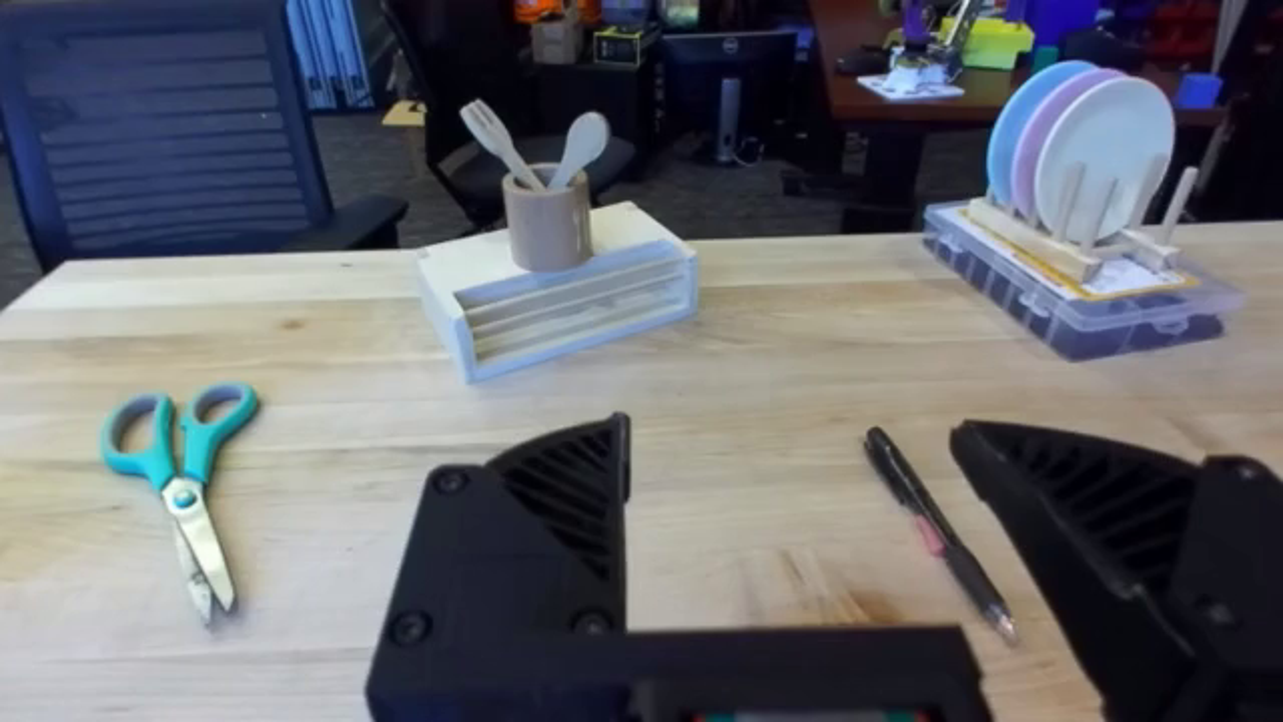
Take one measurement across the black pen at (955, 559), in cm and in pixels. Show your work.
True span ≈ 13.3 cm
Edge pixels: (868, 436), (1014, 642)
Span in the image = √((1014 - 868)² + (642 - 436)²) = 252 px
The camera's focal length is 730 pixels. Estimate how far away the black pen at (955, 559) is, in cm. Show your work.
Distance from the camera = focal length × true span / span in the image = 730 × 13.3 / 252 = 38.5 cm
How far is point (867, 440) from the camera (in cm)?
43.1
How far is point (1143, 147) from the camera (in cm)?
52.3
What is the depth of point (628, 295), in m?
0.537
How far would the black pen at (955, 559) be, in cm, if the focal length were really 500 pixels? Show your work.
Distance from the camera = focal length × true span / span in the image = 500 × 13.3 / 252 = 26.4 cm
